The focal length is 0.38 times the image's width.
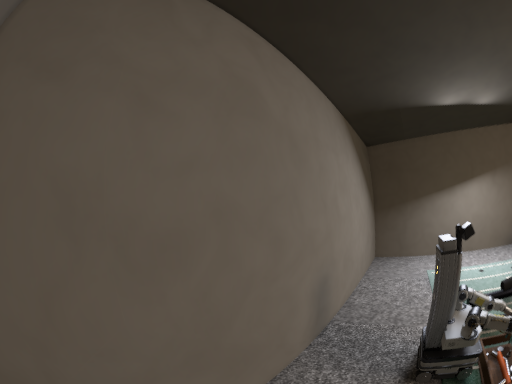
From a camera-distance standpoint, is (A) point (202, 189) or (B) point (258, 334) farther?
(B) point (258, 334)

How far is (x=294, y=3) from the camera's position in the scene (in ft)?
2.909

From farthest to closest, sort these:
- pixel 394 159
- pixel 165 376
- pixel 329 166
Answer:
pixel 394 159
pixel 329 166
pixel 165 376

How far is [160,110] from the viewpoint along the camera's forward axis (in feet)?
2.088

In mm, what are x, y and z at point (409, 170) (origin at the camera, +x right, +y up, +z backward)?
(3366, 471, -3301)

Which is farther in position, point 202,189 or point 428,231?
point 428,231

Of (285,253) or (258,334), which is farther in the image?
(285,253)

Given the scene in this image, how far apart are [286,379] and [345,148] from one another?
2.628 meters

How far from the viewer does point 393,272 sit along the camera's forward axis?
255.3cm

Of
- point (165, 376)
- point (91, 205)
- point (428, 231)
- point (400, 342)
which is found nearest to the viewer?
point (91, 205)

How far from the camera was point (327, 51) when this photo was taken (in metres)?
1.371

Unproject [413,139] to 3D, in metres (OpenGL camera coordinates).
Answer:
(3.517, 1.172, -3.212)

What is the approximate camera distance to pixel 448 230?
257.2cm

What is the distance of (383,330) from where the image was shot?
1.191m

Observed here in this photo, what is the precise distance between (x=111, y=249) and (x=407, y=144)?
16.220ft

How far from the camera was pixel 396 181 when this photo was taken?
3514 millimetres

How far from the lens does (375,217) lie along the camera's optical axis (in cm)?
381.8

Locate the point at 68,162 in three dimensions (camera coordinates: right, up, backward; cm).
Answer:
(-56.5, 8.9, -38.4)

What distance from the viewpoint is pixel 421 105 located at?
6.421 feet

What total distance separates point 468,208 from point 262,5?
4867 mm

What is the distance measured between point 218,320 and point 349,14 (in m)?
2.114

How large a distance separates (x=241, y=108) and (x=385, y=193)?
406.6 centimetres

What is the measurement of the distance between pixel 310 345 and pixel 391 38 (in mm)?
2786
